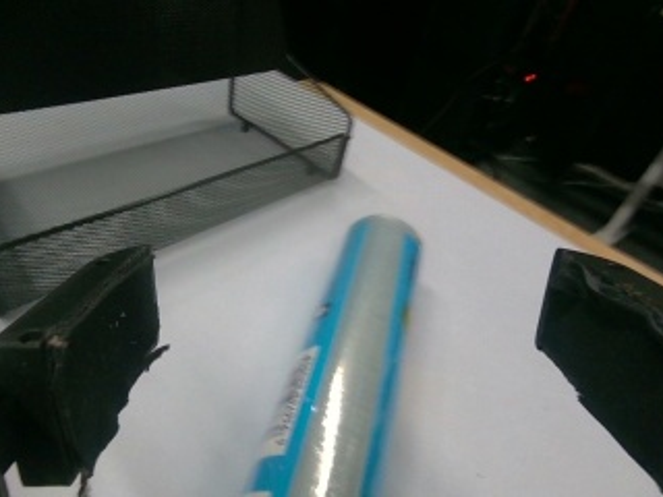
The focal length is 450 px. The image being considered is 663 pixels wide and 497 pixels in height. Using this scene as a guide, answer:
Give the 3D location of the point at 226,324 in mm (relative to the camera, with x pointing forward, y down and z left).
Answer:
(296, 50, 70)

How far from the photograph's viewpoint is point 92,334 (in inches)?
2.58

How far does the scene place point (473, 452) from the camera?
262 millimetres

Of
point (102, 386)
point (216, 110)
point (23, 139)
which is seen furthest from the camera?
point (216, 110)

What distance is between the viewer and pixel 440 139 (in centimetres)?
171.5

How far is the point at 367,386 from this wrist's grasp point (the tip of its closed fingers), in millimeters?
117

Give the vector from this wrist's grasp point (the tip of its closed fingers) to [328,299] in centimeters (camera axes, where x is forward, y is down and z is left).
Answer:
(15.3, 2.3, 0.4)

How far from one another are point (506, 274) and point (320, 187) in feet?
0.613

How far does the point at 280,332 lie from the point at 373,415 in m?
0.111

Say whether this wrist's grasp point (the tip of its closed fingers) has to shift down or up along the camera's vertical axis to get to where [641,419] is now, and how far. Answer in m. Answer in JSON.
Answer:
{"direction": "down", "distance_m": 0.021}

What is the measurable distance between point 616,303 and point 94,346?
0.273 ft

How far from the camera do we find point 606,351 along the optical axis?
7.9 centimetres

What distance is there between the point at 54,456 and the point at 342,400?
153mm

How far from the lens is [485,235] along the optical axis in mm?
434

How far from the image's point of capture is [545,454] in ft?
0.887

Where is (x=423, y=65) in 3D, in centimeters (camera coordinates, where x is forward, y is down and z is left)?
(156.2, -62.9, -31.3)

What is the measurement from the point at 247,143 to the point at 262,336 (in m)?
0.258

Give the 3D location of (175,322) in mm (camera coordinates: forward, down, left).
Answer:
(288, 48, 103)

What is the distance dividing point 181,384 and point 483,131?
6.464ft

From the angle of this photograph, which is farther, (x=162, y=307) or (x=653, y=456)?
(x=162, y=307)

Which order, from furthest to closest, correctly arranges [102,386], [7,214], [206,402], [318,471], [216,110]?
1. [216,110]
2. [7,214]
3. [206,402]
4. [318,471]
5. [102,386]

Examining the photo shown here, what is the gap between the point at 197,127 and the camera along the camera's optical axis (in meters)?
0.487

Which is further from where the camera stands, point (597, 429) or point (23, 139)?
point (23, 139)

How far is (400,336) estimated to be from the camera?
0.820ft

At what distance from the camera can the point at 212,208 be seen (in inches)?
13.36

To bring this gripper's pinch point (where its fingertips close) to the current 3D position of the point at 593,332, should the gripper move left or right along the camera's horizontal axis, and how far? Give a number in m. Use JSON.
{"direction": "right", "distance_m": 0.044}

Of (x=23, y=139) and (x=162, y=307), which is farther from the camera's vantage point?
(x=23, y=139)
